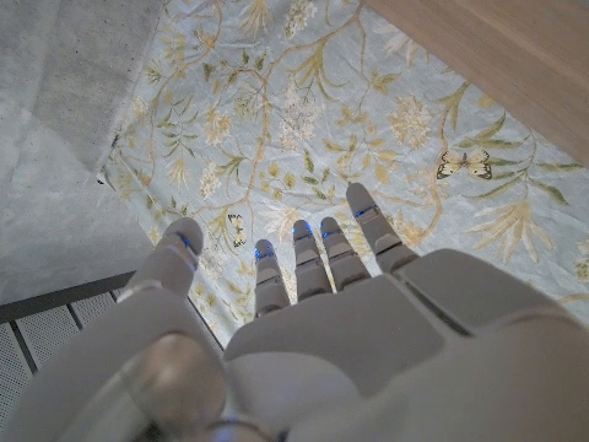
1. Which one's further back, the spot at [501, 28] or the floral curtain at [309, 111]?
The floral curtain at [309, 111].
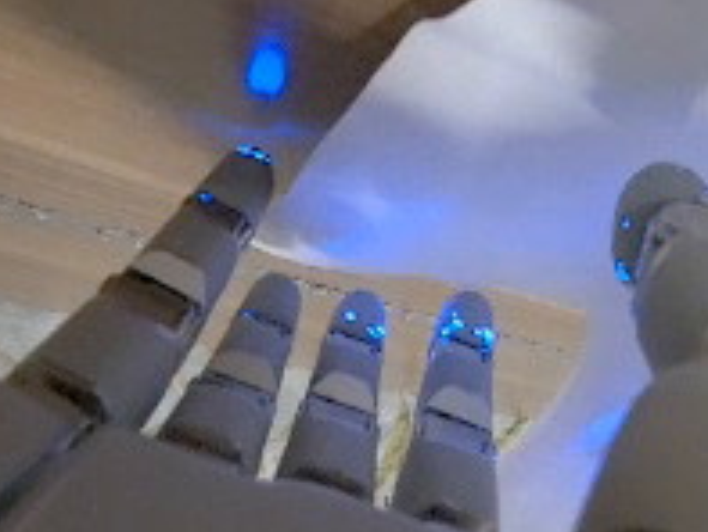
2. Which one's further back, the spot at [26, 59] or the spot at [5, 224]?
The spot at [5, 224].
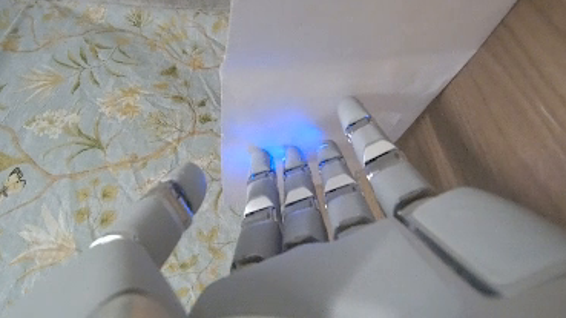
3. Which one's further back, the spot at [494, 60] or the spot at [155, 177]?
The spot at [155, 177].
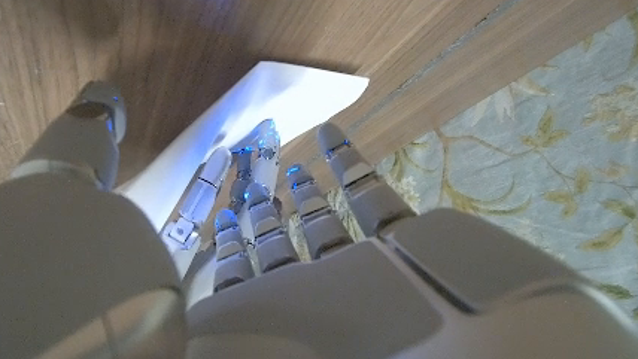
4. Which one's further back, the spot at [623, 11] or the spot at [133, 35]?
The spot at [623, 11].
